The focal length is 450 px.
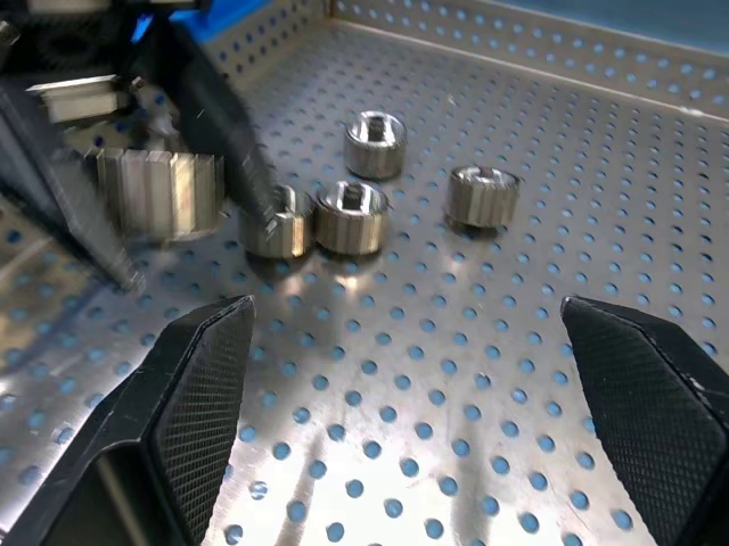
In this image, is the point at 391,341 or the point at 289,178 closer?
the point at 391,341

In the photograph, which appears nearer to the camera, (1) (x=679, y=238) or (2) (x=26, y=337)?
(2) (x=26, y=337)

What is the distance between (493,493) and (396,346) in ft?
0.221

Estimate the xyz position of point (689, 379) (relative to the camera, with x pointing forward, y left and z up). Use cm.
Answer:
(6.5, -4.8, -1.5)

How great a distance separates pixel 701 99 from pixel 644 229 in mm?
158

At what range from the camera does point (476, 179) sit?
0.227 meters

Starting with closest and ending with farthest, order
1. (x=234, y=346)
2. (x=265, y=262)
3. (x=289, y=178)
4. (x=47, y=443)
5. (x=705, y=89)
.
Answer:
(x=234, y=346), (x=47, y=443), (x=265, y=262), (x=289, y=178), (x=705, y=89)

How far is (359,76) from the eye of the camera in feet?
1.108

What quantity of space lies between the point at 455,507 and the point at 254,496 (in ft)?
0.229

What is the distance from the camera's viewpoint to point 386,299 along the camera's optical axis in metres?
0.213

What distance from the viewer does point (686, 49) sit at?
315mm

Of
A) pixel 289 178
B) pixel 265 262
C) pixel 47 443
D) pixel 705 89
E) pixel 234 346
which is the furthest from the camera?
pixel 705 89

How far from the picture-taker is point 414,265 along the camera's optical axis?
0.746 feet

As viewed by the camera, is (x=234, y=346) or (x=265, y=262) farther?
(x=265, y=262)

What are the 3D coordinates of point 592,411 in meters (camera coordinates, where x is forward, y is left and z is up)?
(0.091, -0.047, -0.028)

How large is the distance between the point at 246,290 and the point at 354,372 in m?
0.066

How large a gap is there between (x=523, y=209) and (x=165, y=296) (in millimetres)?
195

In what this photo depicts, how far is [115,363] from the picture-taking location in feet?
0.588

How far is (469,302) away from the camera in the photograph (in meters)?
0.214

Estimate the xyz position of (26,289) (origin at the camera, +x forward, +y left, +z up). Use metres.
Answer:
(0.198, 0.149, -0.007)

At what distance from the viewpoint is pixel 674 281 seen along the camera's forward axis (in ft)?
0.745

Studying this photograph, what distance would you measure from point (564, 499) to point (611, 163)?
21.7cm

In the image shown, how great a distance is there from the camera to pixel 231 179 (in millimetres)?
147
